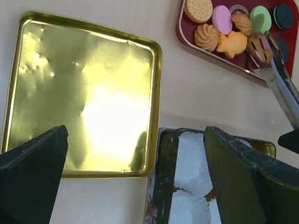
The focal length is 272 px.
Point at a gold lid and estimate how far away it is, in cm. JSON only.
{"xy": [81, 105], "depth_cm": 31.4}
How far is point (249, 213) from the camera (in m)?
0.090
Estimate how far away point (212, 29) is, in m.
0.393
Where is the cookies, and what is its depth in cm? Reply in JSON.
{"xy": [222, 19], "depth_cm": 40.3}
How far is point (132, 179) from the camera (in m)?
0.339
